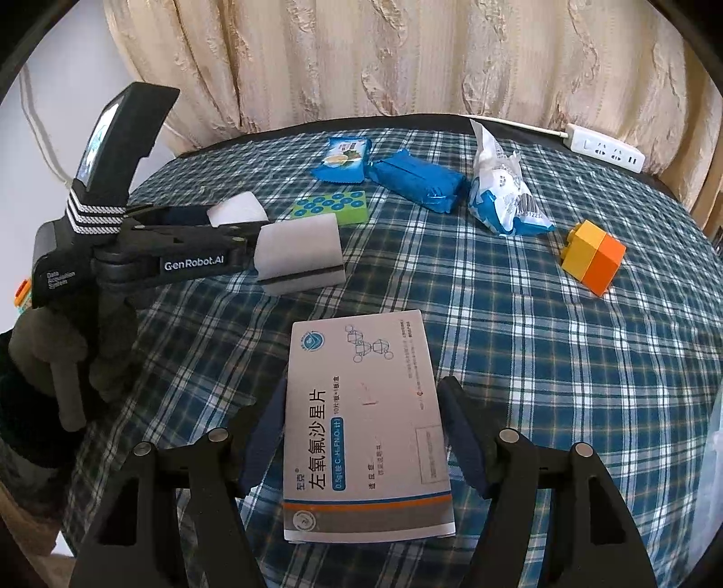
Checking: how far is the spot at (x=471, y=389) from my camera right now?
Options: 8.0 cm | 12.3 cm
12.3 cm

Does the spot at (x=562, y=239) fall at a range of less than 30 cm from the camera?
Options: No | Yes
Yes

Is the spot at (x=473, y=381) nearer to the camera than the spot at (x=407, y=252), or the other way round?
Options: the spot at (x=473, y=381) | the spot at (x=407, y=252)
the spot at (x=473, y=381)

how far the spot at (x=437, y=412) from the spot at (x=471, y=389)
Options: 8.6 cm | 5.5 cm | 3.6 cm
3.6 cm

Straight-line distance, the spot at (x=396, y=282) to the spot at (x=562, y=239)?
Options: 14.7 cm | 8.0 cm | 27.1 cm | 4.4 cm
14.7 cm

